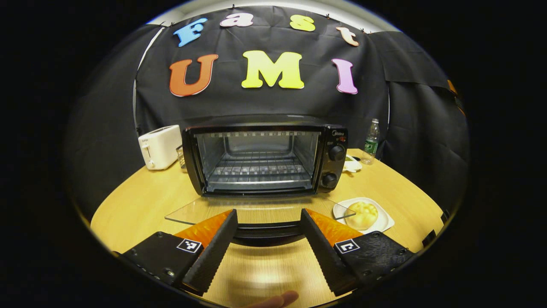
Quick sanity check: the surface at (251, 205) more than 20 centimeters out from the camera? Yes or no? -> yes
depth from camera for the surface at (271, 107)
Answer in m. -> 0.65 meters
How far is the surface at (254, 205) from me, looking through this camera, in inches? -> 11 inches
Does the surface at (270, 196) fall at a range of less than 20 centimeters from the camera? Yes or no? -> no
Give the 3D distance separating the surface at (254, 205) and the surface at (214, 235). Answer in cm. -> 20 centimeters
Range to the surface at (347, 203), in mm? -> 264 millimeters
